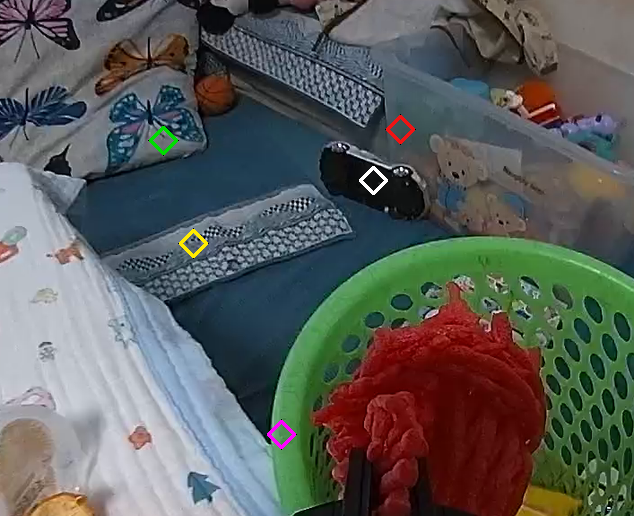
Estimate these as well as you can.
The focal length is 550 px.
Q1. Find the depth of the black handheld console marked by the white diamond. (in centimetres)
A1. 83.5 centimetres

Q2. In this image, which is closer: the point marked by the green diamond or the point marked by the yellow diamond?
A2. The point marked by the yellow diamond

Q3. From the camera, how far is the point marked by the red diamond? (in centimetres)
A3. 80.0 centimetres

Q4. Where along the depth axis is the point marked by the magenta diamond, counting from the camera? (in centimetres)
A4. 24.4 centimetres

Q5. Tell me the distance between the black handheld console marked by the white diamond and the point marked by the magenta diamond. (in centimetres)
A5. 63.2 centimetres

